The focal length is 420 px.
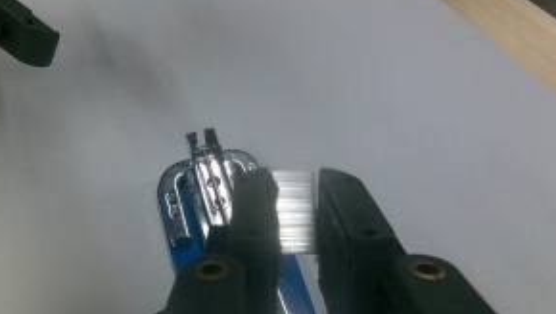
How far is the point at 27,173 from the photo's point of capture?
232 mm

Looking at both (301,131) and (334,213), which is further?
(301,131)

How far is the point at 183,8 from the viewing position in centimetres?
34.2

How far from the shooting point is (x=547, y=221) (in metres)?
0.222

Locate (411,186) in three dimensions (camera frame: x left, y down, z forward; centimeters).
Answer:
(-7.3, 1.7, 23.4)

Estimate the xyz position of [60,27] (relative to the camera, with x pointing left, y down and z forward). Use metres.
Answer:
(0.171, -0.102, 0.322)

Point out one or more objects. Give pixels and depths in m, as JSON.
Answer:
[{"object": "stapler", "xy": [186, 207], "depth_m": 0.200}]

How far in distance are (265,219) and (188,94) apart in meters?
0.210

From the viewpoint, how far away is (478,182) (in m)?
0.237

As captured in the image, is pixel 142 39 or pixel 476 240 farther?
pixel 142 39

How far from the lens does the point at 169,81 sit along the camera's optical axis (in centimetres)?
28.4

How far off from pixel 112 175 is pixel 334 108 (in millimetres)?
143

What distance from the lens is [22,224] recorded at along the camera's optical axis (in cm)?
21.1

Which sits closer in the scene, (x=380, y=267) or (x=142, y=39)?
(x=380, y=267)

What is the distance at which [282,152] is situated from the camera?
0.812 ft

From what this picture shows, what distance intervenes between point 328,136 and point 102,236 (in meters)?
0.140

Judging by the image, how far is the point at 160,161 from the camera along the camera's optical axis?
24.0 cm

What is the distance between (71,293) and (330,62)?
0.721 ft
